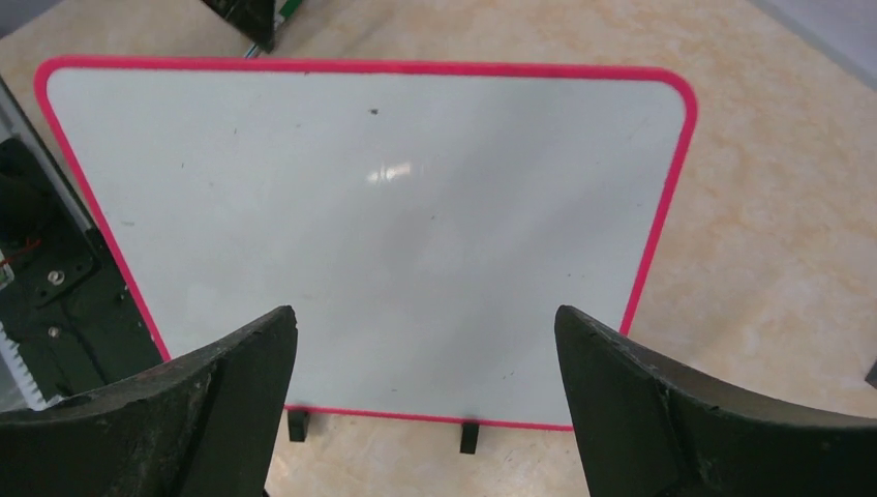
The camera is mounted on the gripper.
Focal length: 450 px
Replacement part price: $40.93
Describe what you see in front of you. A white panel with a pink border lies over a beige, mottled surface, with a few small dark specks on it. My two black gripper fingers reach in from the bottom corners. Some dark equipment is visible along the left side, and part of a dark object shows at the top.
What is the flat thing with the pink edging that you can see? It is a white board or panel with rounded corners and a smooth, slightly shiny surface.
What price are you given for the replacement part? The replacement part is priced at $40.93.
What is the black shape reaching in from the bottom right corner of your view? One of my gripper fingers
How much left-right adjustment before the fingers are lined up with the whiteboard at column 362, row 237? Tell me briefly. 4.3 centimetres left.
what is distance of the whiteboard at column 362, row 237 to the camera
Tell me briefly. 27.7 centimetres, roughly.
